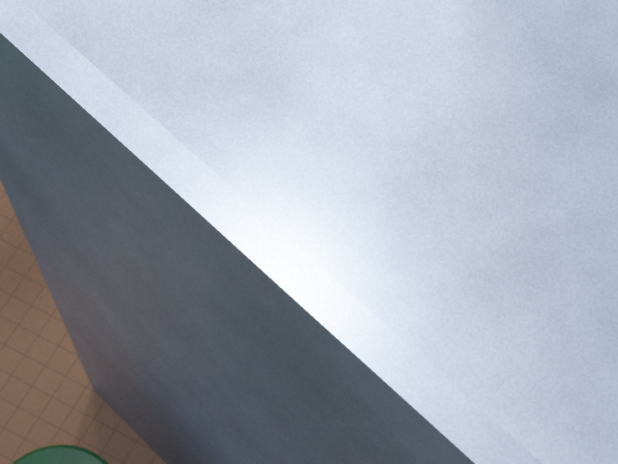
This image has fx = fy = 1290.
Q: How far is the point at (202, 452) from where the picture was taken in m? Return JSON.
A: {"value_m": 0.556}
Q: Find the distance between the point at (191, 91) and the camera. Use m. Return JSON.
A: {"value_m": 0.332}
Q: Which one's nearer, the point at (7, 239) or the point at (199, 10)? Return JSON.
A: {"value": "point at (199, 10)"}
Q: Note to self: check how much farther the point at (68, 350) is from the camera than the point at (418, 172). Use m. Return JSON.
A: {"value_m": 0.371}
